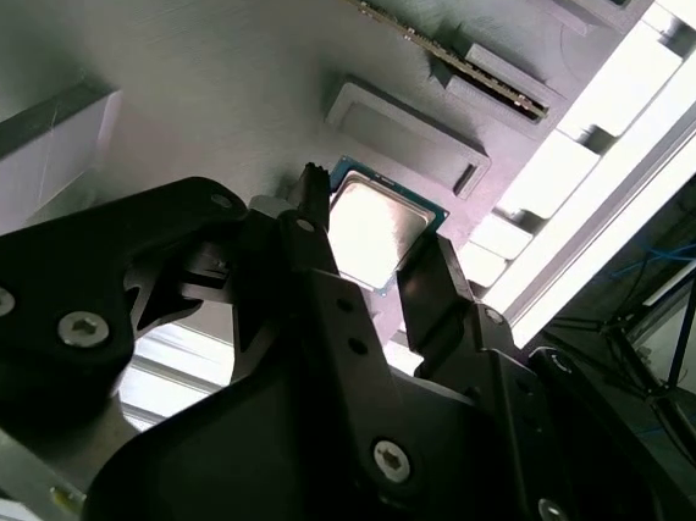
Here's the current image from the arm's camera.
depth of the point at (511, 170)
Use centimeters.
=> It's about 18.2 centimeters away.
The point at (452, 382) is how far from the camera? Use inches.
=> 4.3 inches, roughly.
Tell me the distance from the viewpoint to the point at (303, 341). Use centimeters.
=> 8.4 centimeters from the camera.
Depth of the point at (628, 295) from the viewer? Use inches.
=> It's about 48.9 inches away.
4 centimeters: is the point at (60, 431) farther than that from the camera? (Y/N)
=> Y.
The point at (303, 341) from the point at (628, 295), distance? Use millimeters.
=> Close to 1367 millimeters.
